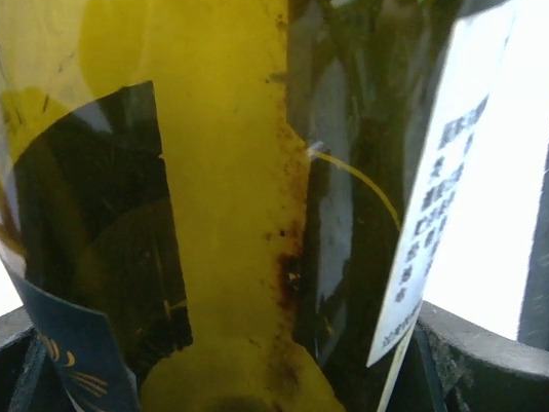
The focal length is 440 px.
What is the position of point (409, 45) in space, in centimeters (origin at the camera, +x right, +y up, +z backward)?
(1.4, 1.7, -4.8)

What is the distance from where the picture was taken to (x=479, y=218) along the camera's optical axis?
0.271 metres

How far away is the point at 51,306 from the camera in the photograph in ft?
0.206

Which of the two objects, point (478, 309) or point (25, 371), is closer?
point (25, 371)

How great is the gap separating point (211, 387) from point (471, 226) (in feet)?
0.768

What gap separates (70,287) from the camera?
0.198 feet

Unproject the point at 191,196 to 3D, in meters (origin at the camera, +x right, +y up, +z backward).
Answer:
(-0.011, 0.001, -0.056)

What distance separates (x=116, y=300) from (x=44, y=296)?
0.011m

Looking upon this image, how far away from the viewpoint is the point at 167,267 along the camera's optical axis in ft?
0.198

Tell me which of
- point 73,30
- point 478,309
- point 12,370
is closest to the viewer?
point 73,30

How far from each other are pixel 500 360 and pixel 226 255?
4.9cm

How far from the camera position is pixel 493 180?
272 mm

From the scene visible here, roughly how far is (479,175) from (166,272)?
0.253 m

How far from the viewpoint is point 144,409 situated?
0.074 m

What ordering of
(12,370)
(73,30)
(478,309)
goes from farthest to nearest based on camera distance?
(478,309)
(12,370)
(73,30)

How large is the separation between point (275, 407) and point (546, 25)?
293mm

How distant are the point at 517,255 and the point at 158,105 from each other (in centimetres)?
26.8

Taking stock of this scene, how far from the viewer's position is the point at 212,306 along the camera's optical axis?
0.065 meters

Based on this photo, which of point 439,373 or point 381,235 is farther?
point 439,373

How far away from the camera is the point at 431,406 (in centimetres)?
8.6

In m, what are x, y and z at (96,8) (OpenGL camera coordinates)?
(-0.018, 0.020, -0.043)

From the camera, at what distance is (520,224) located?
26.9 cm
